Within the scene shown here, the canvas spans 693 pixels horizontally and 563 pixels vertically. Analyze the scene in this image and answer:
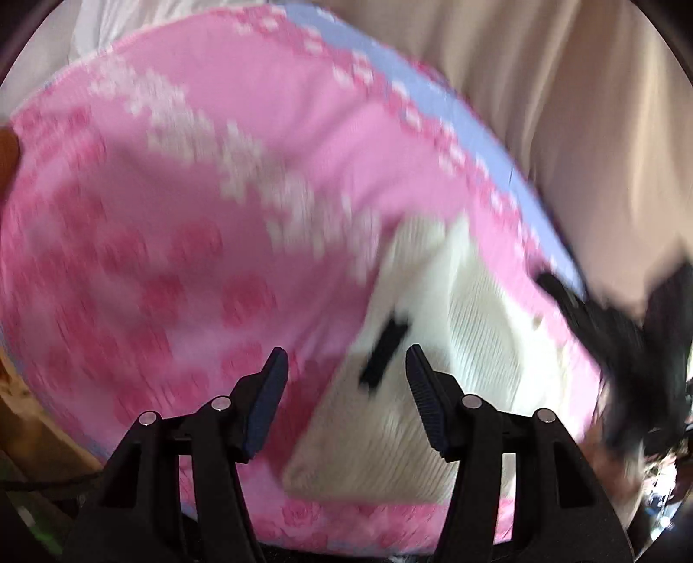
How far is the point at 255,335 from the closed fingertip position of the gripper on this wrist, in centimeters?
6.7

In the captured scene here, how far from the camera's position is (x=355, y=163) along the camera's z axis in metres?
0.260

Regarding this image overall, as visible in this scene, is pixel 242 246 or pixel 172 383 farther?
pixel 242 246

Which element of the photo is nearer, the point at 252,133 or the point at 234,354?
the point at 234,354

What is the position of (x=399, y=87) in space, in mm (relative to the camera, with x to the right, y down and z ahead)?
(93, -336, 374)

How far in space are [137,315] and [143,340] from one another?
1.7 cm

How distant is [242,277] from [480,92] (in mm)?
652

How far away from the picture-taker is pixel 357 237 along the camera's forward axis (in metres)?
0.231

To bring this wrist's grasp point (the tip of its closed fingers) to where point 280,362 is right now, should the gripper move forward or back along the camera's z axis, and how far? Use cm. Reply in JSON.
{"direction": "back", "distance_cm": 2.4}

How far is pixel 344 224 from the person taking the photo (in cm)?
23.0

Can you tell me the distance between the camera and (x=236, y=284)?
17.0cm

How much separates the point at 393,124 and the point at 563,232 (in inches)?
24.12

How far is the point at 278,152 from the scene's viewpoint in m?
0.224

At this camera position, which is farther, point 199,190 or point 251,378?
point 199,190

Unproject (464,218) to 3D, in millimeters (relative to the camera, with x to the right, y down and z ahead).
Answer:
(158, -83, 331)

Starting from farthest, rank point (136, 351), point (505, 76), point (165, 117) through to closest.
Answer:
1. point (505, 76)
2. point (165, 117)
3. point (136, 351)

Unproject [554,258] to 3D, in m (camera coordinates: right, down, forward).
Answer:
(0.542, -0.059, 0.545)

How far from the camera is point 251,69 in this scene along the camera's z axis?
237mm

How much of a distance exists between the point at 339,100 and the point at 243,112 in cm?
13.1

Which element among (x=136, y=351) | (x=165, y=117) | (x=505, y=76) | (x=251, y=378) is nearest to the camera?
(x=251, y=378)

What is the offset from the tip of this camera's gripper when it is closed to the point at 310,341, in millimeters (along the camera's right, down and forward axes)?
(-24, 7, 50)

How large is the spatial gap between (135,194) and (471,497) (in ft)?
0.801

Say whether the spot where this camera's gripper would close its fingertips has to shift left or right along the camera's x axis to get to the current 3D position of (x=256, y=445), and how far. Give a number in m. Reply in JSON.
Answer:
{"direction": "left", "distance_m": 0.027}

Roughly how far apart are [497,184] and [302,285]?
455mm

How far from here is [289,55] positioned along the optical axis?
275mm

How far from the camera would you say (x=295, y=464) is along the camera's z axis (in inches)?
5.82

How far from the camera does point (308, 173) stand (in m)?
0.231
